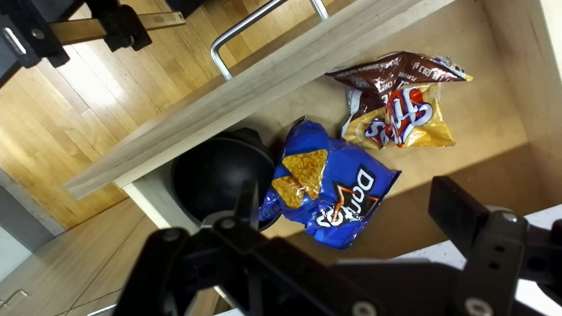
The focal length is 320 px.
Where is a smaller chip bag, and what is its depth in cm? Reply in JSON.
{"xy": [393, 84], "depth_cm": 26.1}
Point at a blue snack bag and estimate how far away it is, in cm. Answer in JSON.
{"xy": [332, 182], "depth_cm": 28.4}
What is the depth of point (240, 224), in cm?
11.6
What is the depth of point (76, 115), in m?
1.18
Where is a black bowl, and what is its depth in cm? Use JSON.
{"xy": [231, 159], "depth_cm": 34.0}
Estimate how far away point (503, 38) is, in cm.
26.5
